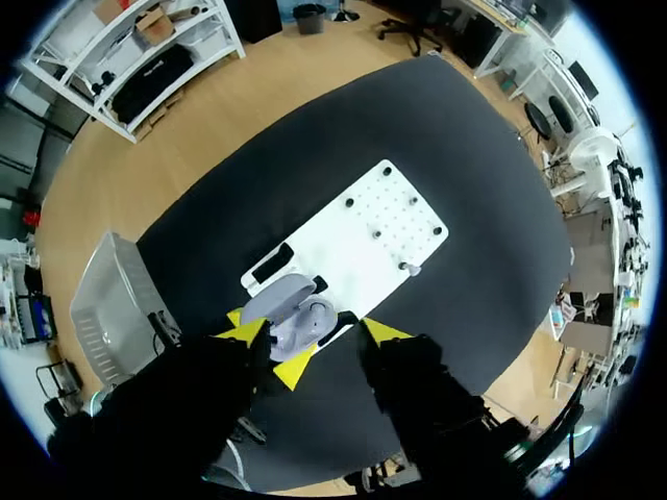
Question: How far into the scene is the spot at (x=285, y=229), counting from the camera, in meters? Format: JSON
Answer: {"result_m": 0.326}

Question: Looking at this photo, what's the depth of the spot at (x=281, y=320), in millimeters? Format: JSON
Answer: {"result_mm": 117}

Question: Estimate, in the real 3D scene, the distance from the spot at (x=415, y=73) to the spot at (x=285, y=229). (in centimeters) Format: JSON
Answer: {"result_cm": 44.6}

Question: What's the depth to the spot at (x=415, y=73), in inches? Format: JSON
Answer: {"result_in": 13.8}

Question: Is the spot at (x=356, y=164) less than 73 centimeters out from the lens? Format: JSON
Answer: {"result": true}

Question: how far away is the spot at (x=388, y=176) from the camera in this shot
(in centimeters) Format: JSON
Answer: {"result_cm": 32.3}

